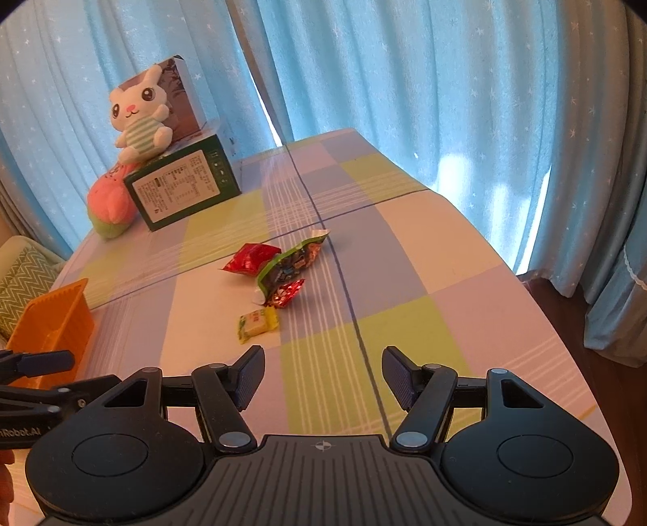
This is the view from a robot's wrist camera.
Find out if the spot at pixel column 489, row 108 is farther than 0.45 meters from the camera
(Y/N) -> Y
